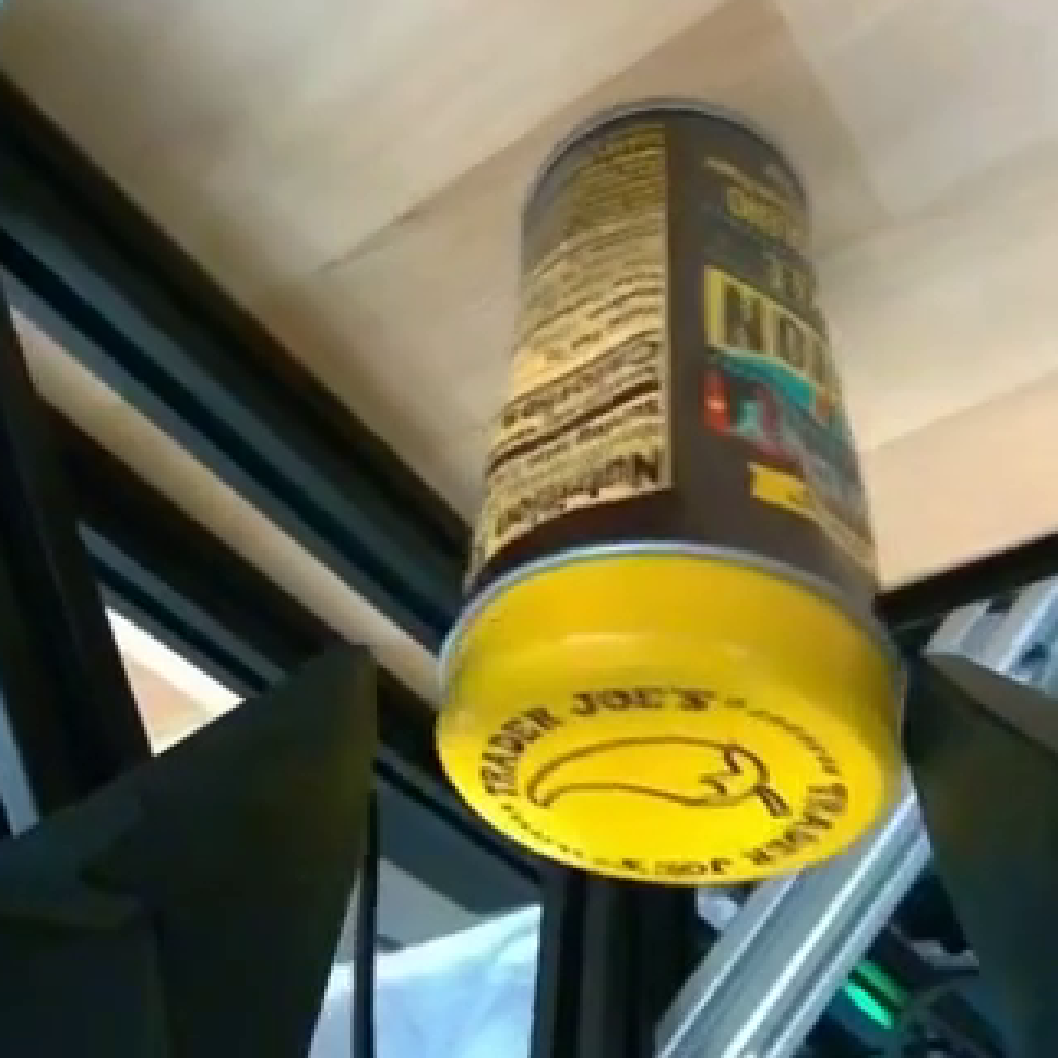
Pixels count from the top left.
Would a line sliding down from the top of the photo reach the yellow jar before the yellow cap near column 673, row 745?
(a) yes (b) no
a
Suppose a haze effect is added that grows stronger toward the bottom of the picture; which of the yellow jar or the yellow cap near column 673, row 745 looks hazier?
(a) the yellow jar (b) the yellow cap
b
